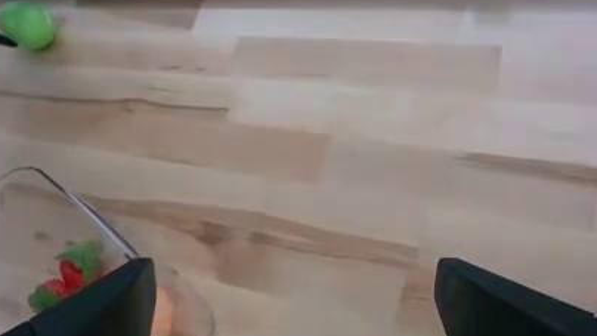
[request] In a coordinate system for this image where y increases upward, would the green fruit seen at column 24, row 21 get a lower y value than the red strawberry seen at column 70, row 279?
A) no B) yes
[reply] A
[request] Suppose a sheet of paper hides the photo's right half. Would most of the red strawberry seen at column 70, row 279 be hidden?
A) no B) yes
[reply] A
[request] If this photo were printed and then turned round through a full circle, which side would the red strawberry seen at column 70, row 279 be on, left or right?
A) left B) right
[reply] A
[request] If objects were handed over in order from the top of the image to the bottom, which of the green fruit seen at column 24, row 21 or the red strawberry seen at column 70, row 279 would be handed over last?
A) the red strawberry B) the green fruit
[reply] A
